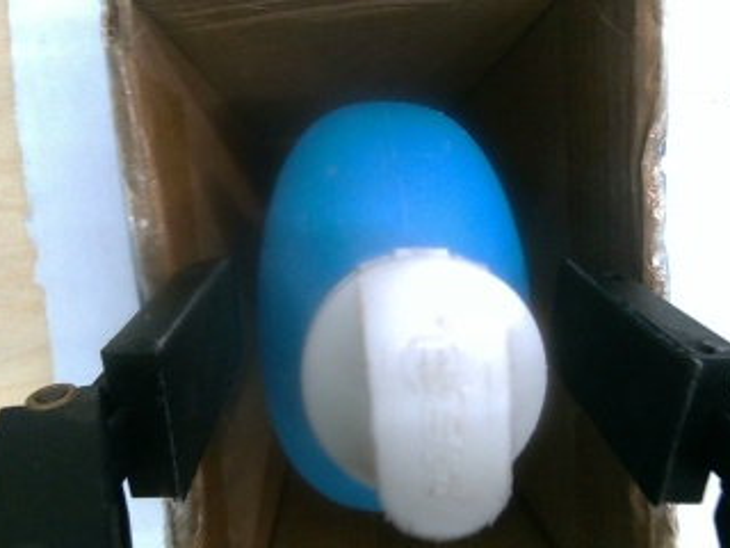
Would the spot at (87, 256) be farther from the viewpoint than the blue bottle @ (393, 218)?
Answer: yes
Which has the larger depth value, the spot at (708, 457) or the spot at (395, 496)?
Answer: the spot at (708, 457)
Compared with the spot at (179, 343), is the spot at (612, 471) farther from the camera?
Answer: yes
Can you tell how far the white cap @ (427, 396) is from the camera (cm)? No need to be exact.
Answer: approx. 5cm
the camera and the spot at (710, 425) more than 13cm apart?
Answer: no
How far away does the spot at (436, 270) sit from the point where this was shot (cm)? No need to be exact.
Answer: approx. 6cm
Straight-line distance, the spot at (395, 496) to the white cap @ (427, 396) (cm)? No need to be exact.
Answer: approx. 1cm
Measure how far the spot at (436, 270) and the spot at (179, 343) are from each other. Report lengths in cm. No need to be exact.
Answer: approx. 4cm
